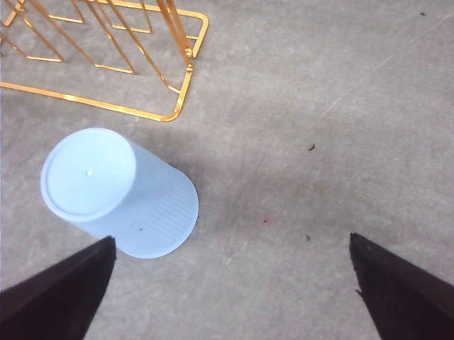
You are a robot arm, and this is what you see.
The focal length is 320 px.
**Question:** How wide is the blue cup seen at (104, 184), so I know how far to open the claw? Report lengths in meters. Return JSON.
**Answer:** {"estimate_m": 0.060}

**Question:** depth of the blue cup seen at (104, 184)
Report lengths in meters. Return JSON.
**Answer:** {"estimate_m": 0.180}

